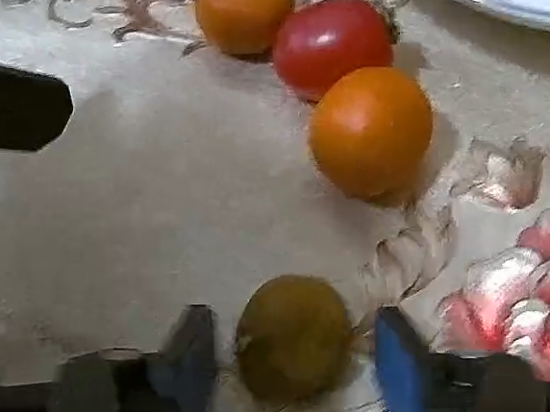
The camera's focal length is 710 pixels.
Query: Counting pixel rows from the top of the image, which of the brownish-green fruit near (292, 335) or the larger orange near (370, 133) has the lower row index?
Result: The larger orange
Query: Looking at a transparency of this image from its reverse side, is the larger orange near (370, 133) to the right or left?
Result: Left
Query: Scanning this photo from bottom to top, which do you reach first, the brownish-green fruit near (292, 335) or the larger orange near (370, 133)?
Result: The brownish-green fruit
